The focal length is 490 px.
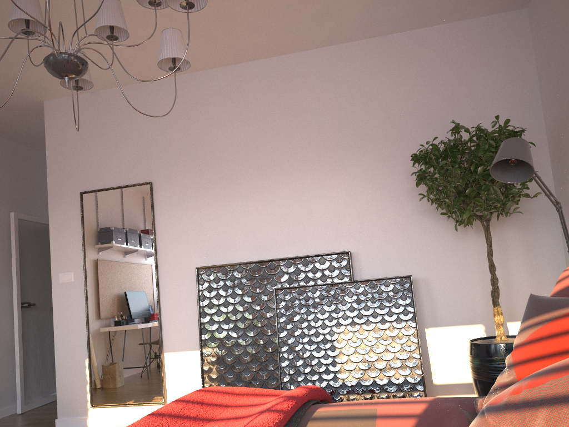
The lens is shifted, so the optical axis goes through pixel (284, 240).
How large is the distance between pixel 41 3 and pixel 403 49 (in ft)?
8.42

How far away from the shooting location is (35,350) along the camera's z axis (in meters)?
5.30

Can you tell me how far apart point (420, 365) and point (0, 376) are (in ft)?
13.5

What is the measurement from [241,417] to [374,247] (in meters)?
2.40

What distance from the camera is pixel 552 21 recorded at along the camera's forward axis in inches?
127

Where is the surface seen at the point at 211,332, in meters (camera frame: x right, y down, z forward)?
(-0.57, 0.72, 3.88)

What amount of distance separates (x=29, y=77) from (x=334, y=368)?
11.1 feet

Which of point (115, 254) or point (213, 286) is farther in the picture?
point (115, 254)

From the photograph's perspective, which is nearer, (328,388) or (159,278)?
(328,388)

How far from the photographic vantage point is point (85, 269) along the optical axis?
427 centimetres

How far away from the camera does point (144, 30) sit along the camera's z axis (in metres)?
3.51

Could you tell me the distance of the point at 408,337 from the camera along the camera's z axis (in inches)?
136

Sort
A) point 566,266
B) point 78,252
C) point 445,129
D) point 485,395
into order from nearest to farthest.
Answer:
point 485,395, point 566,266, point 445,129, point 78,252

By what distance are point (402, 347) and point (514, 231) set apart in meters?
1.18

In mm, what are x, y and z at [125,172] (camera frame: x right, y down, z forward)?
(-1379, -590, 4276)

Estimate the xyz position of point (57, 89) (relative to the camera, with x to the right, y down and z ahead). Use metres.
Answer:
(-1.99, -1.32, 4.31)

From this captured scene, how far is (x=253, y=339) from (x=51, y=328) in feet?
9.96

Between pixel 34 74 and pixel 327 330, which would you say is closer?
pixel 327 330

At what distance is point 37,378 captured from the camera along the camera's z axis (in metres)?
5.29

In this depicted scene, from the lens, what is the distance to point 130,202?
4.23 meters

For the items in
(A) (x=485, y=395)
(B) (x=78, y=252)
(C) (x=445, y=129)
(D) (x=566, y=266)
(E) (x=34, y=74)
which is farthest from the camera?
(B) (x=78, y=252)

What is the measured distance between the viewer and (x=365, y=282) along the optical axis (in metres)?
3.61

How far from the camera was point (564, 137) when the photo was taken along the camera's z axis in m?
3.24
